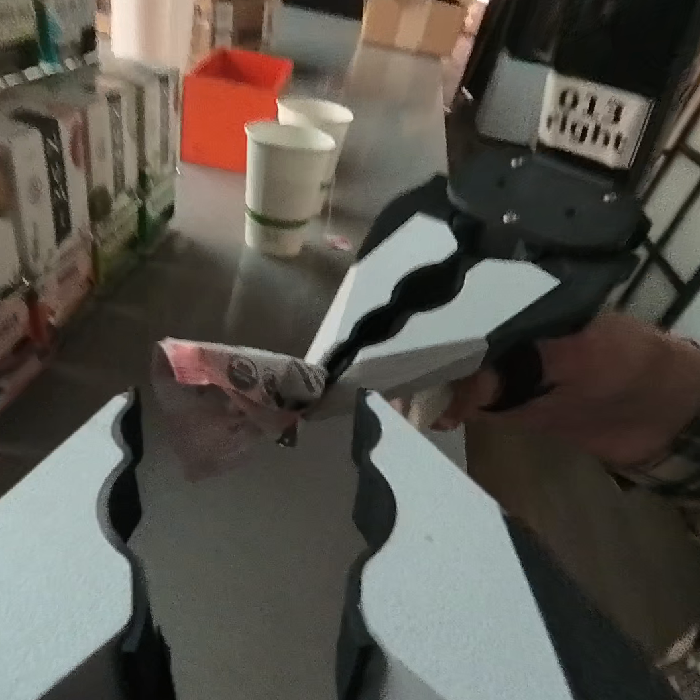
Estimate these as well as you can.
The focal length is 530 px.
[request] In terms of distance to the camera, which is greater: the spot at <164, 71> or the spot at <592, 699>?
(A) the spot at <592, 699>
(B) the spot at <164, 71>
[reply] B
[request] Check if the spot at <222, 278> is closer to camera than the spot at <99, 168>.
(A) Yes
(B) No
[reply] B
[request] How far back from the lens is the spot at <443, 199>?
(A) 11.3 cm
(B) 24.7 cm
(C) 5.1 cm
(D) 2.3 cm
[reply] B
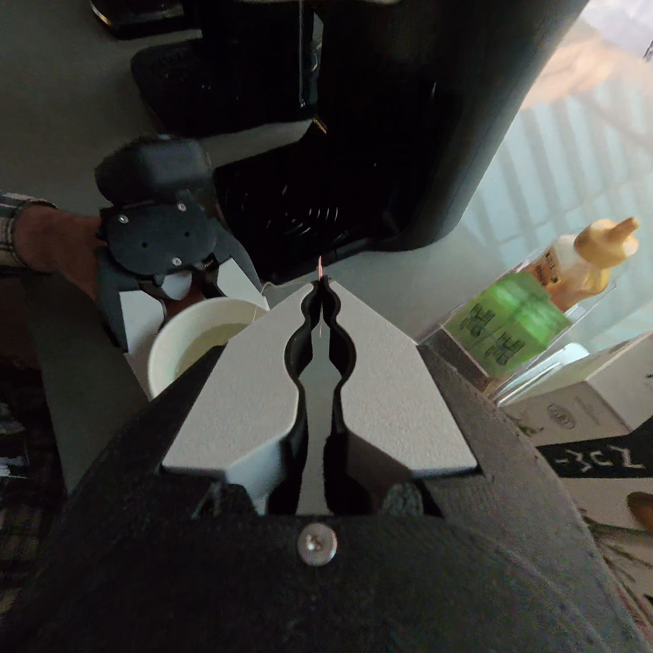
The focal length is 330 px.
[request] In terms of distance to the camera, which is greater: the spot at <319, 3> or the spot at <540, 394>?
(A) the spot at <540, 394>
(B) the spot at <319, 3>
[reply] B
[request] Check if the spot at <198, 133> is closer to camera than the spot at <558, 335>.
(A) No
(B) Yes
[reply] A
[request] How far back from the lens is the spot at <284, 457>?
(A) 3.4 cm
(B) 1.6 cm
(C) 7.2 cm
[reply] C
